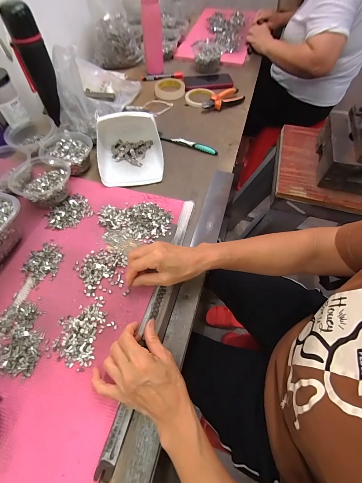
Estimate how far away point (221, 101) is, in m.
0.71
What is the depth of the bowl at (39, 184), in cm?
50.7
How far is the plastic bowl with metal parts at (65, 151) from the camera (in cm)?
56.9
